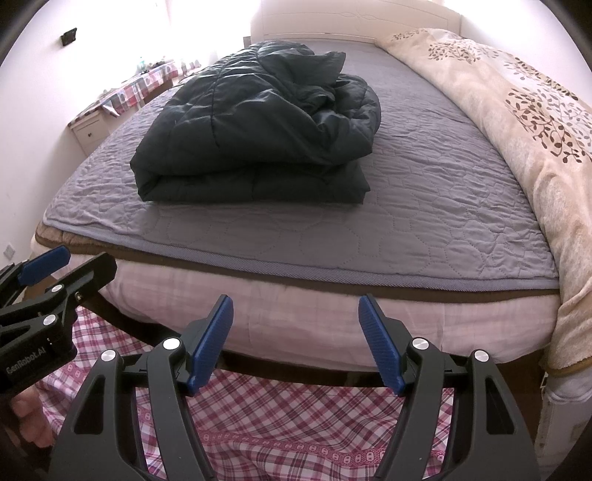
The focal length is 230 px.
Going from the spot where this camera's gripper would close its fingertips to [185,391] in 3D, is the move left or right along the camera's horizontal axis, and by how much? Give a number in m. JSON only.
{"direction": "left", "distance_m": 0.037}

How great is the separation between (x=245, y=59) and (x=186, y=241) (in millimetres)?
244

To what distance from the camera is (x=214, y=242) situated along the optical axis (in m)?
0.219

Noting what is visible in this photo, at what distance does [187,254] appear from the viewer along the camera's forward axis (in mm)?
219

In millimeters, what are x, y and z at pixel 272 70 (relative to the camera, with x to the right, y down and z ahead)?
(-25, -199, 207)

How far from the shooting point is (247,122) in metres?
0.184

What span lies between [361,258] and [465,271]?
11.5cm

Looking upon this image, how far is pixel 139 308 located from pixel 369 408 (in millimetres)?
291

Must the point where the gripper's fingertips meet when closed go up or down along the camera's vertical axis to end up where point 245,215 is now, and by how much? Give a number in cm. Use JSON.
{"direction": "up", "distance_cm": 6.5}

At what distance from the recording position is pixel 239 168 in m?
0.233

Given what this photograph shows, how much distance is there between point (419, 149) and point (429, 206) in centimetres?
13.2

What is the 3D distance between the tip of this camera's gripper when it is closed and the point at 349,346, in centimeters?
8.3

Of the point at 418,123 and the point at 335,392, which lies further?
the point at 418,123

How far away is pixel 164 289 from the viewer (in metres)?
0.213

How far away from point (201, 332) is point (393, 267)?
6.77 inches

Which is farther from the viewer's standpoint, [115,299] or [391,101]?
[391,101]

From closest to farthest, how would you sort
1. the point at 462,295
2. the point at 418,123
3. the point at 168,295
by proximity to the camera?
the point at 462,295 < the point at 168,295 < the point at 418,123

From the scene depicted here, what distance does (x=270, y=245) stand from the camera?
0.214m

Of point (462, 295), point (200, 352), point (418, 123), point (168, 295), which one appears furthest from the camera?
point (418, 123)

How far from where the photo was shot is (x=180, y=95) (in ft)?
0.700

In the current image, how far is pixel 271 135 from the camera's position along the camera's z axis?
187mm

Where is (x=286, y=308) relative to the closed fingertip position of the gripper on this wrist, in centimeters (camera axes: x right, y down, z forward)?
(-0.7, 2.0, 6.2)

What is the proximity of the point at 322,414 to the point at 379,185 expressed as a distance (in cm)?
27.5

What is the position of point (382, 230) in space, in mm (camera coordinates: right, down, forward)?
(89, -12, 217)

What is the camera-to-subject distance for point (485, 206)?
0.233 m

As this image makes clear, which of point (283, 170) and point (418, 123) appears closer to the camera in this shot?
point (283, 170)

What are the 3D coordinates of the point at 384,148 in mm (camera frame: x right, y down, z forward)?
(136, -140, 300)
